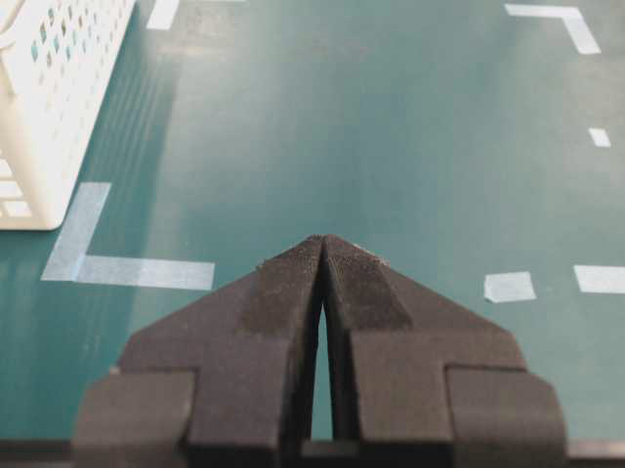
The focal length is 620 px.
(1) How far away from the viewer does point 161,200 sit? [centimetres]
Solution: Maybe 35.8 cm.
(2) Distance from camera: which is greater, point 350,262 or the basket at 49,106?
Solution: The basket at 49,106 is the more distant one.
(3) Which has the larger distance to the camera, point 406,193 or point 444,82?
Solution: Point 444,82, I'd say.
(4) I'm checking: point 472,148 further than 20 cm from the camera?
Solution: Yes.
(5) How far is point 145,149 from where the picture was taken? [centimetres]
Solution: 38.6 cm or so.
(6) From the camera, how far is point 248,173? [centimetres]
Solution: I'd say 37.6 cm.
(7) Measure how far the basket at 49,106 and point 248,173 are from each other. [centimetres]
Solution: Estimated: 11.9 cm.
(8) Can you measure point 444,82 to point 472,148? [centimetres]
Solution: Approximately 7.2 cm.
